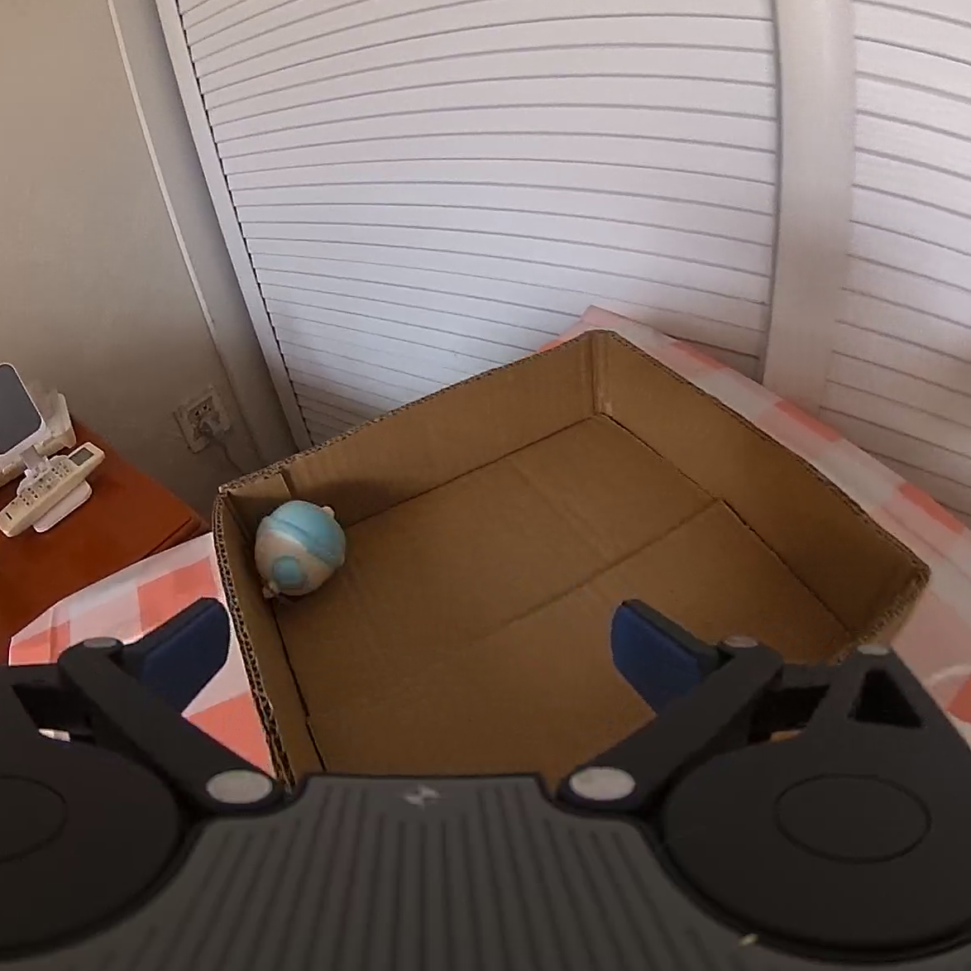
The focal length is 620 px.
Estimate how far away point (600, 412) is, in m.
0.402
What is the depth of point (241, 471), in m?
1.055
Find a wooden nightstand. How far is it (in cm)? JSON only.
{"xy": [40, 566], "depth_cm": 49.4}
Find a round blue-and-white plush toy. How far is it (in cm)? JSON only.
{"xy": [299, 545], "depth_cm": 30.0}
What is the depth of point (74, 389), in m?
0.785
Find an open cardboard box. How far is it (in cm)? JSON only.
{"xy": [428, 411], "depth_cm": 34.9}
